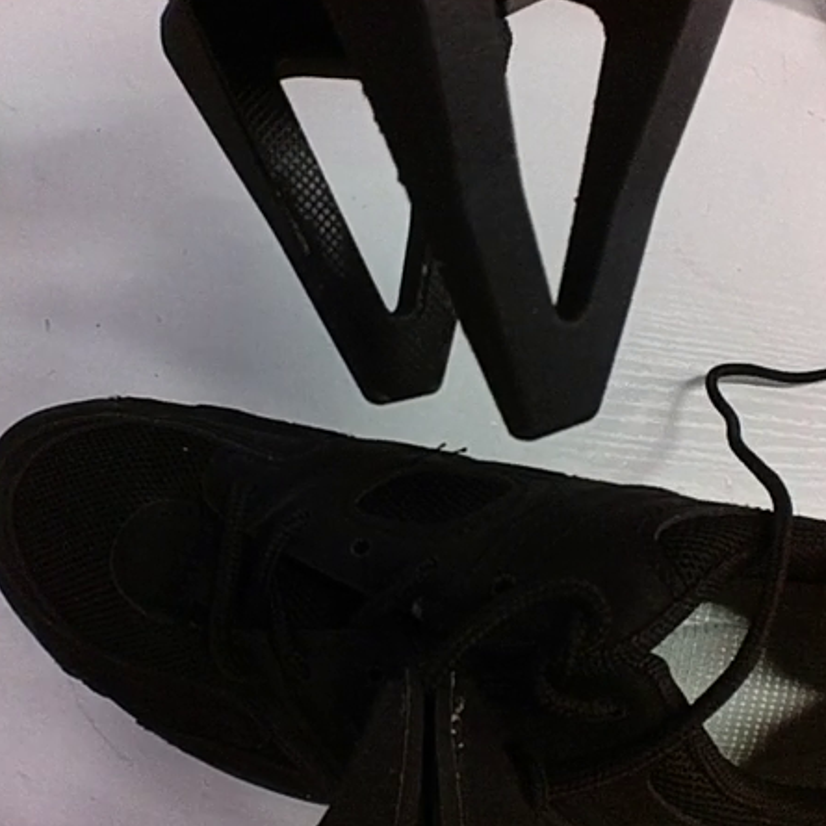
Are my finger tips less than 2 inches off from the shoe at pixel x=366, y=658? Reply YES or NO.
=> YES
